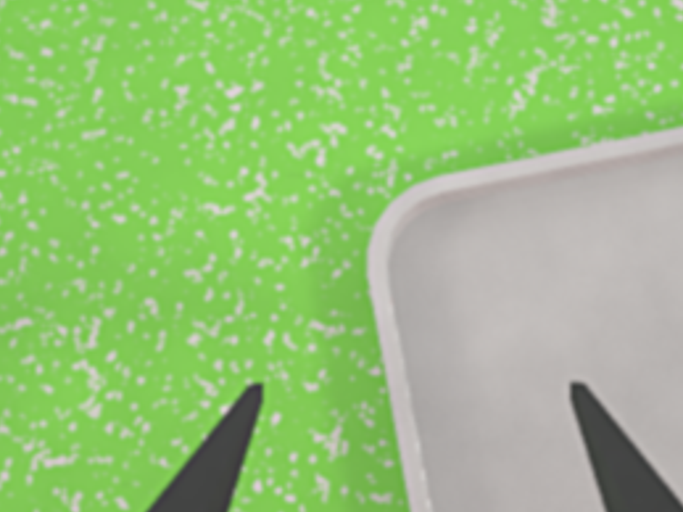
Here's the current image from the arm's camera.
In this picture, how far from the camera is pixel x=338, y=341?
23.2 centimeters
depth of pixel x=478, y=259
22.9 centimeters
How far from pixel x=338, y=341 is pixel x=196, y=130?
8.3 centimeters
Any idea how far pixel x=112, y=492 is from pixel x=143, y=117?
11.5 centimeters
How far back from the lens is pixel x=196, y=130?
25.8 centimeters
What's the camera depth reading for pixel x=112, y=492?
23.0 centimeters
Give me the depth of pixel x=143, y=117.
26.2 centimeters
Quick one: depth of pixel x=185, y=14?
27.1 centimeters
